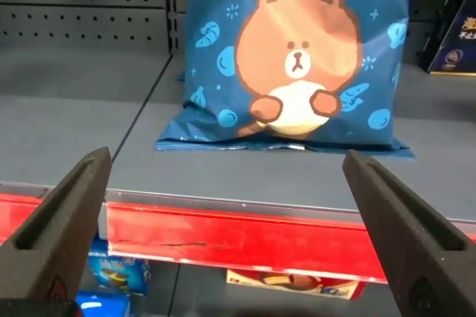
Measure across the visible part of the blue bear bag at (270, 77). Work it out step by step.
Real size: about 15.3 cm
Edges: (185, 77), (398, 77)
Size in pixels = 398 - 185 = 213 px
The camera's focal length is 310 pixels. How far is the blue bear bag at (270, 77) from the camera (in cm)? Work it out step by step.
Distance = focal length * real size / size in pixels = 310 * 15.3 / 213 = 22.3 cm
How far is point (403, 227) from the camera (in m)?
0.085
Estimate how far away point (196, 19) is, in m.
0.234
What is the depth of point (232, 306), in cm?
55.5
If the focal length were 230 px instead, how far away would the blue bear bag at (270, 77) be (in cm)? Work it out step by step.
Distance = focal length * real size / size in pixels = 230 * 15.3 / 213 = 16.5 cm
